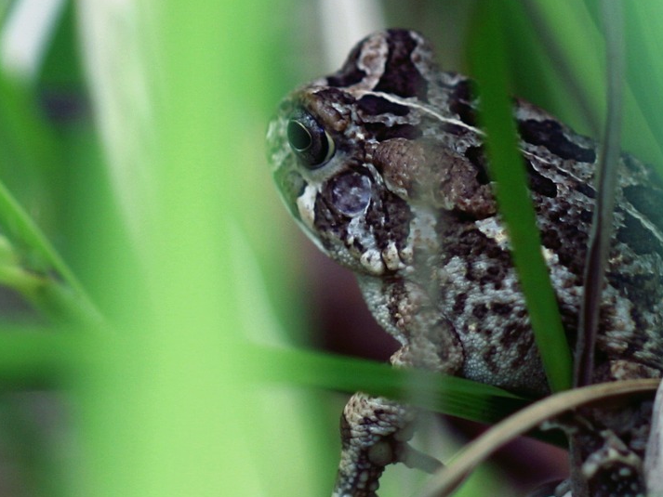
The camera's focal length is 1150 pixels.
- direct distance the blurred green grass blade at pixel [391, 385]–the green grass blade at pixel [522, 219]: 2.1 cm
